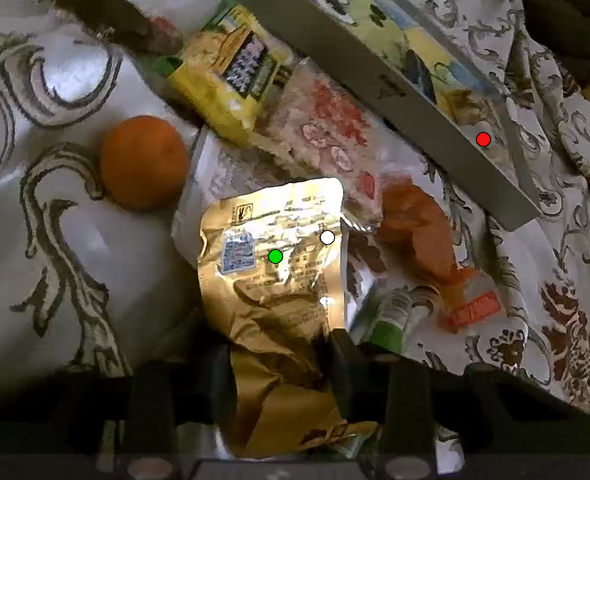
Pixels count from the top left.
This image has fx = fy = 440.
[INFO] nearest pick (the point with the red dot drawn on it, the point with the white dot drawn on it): The point with the white dot drawn on it
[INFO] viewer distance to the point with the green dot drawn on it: 14.0 cm
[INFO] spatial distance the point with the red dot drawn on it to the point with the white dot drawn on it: 29.7 cm
